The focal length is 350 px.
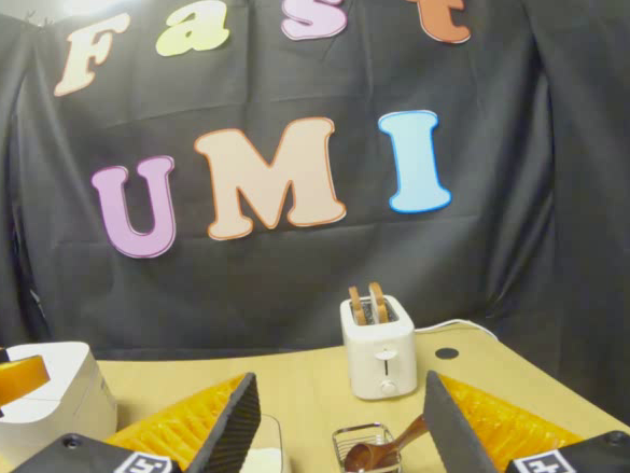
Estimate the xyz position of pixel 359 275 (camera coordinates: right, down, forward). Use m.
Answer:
(0.121, 0.122, 0.939)

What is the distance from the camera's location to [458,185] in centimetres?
90.8

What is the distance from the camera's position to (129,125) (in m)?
0.861

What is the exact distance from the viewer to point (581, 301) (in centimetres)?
81.4

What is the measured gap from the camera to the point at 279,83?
884mm

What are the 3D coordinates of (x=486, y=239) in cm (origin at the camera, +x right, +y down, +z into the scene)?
(48.6, 1.0, 89.6)

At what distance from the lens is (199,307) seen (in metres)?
0.942

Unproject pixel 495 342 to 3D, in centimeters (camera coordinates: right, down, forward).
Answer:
(44.3, 29.9, 73.2)

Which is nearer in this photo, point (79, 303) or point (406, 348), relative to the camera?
point (406, 348)

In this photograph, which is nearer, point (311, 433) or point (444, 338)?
point (311, 433)

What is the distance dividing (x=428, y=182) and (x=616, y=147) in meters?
0.606

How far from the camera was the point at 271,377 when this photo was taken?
2.389 ft

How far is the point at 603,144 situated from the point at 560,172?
195mm

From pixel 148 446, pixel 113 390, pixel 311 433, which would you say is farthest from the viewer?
pixel 113 390

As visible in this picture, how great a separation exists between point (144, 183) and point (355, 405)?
836 mm

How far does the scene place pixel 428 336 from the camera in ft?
2.733

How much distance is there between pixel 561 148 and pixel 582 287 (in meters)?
0.512

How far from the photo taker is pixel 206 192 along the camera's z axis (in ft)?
2.952

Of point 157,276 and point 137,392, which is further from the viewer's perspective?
point 157,276

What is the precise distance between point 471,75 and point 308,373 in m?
1.088

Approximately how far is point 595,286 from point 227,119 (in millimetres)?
1204

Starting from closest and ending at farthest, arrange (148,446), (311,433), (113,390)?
(148,446) < (311,433) < (113,390)

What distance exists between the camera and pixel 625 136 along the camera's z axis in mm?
637
